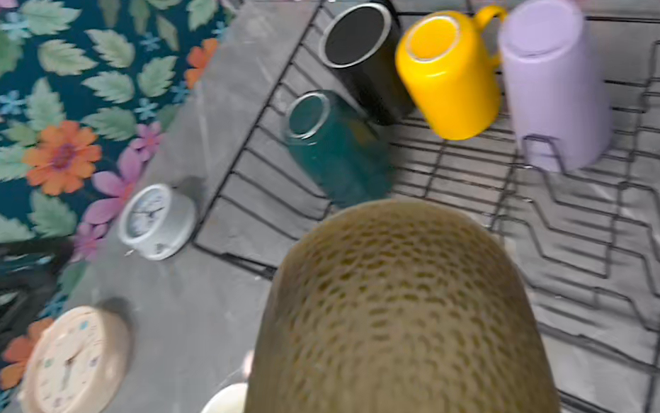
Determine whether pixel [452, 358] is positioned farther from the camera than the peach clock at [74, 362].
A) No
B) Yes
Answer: A)
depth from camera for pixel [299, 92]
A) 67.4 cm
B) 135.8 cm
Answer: A)
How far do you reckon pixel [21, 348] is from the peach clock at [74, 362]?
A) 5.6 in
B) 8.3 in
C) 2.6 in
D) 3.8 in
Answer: B)
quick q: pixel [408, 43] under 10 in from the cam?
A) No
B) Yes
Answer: A)
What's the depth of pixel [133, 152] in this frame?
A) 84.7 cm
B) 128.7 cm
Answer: A)
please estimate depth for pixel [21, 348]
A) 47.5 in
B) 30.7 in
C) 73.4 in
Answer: B)
